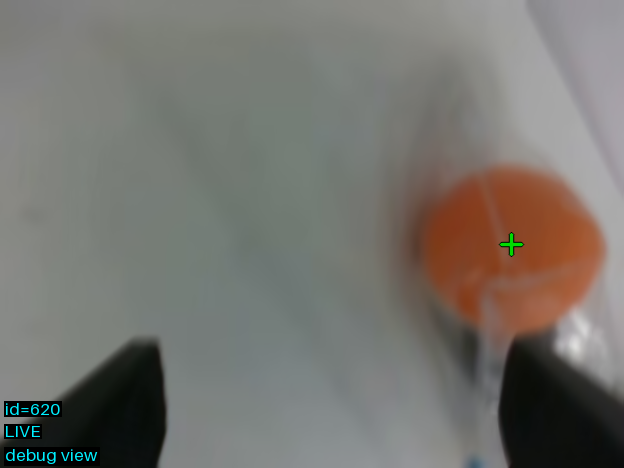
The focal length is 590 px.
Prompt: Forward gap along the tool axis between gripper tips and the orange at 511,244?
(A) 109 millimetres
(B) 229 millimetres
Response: A

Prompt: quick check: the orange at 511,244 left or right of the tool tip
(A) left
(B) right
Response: B

